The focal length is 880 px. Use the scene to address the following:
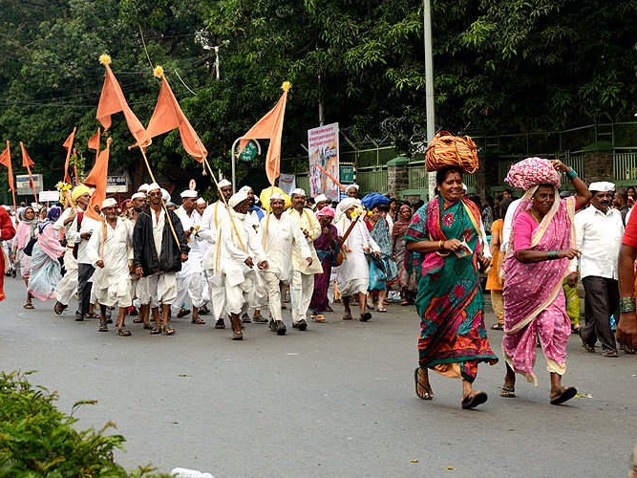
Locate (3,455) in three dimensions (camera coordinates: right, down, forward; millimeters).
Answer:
(-1071, 735, 2968)

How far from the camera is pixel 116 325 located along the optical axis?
41.0 ft

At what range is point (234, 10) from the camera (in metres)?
22.1

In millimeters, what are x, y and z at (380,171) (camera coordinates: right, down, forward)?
(1909, -2071, 26969)

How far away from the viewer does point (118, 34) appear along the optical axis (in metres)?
39.0

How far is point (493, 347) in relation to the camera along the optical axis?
33.0 ft

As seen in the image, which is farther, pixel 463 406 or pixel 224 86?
pixel 224 86

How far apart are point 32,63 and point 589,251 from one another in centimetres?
3444

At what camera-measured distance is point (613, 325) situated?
10206 mm

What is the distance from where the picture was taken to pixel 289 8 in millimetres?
21027

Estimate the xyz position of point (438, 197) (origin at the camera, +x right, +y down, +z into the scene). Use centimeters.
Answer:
(97, -33, 704)

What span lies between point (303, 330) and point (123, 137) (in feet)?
97.5

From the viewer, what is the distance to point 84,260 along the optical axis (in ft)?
42.7

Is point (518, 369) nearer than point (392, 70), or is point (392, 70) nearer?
point (518, 369)

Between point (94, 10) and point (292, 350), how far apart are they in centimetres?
3340

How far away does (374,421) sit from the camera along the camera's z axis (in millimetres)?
6175

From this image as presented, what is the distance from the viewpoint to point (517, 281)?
703 centimetres

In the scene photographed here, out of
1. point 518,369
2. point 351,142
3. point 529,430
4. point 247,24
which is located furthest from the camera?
point 351,142

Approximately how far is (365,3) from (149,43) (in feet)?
71.4

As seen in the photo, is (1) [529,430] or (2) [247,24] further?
(2) [247,24]

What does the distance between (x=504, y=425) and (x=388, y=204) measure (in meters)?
10.4

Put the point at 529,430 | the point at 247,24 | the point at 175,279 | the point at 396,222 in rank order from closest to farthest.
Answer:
the point at 529,430
the point at 175,279
the point at 396,222
the point at 247,24

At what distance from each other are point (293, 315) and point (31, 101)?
32826 mm
